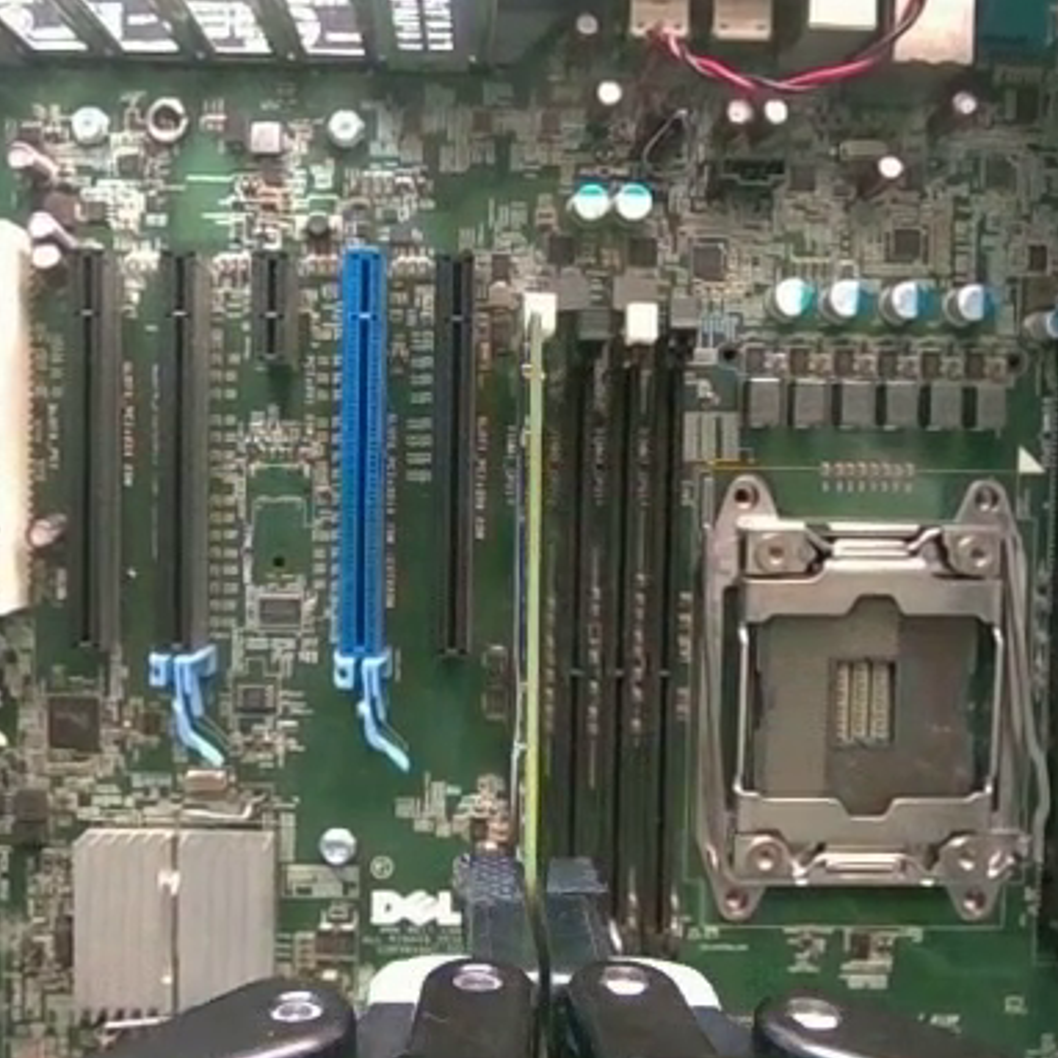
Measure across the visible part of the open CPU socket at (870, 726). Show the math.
Actual size ≈ 8.4 cm
Edge pixels: (870, 523), (870, 885)
Size in pixels = 885 - 523 = 362 px
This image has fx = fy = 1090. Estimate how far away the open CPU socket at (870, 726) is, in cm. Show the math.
Depth = focal length × actual size / size in pixels = 1090 × 8.4 / 362 = 25.3 cm
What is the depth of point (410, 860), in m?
0.255
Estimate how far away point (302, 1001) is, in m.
0.090
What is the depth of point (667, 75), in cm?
24.8
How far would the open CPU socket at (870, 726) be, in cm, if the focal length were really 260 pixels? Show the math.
Depth = focal length × actual size / size in pixels = 260 × 8.4 / 362 = 6.0 cm
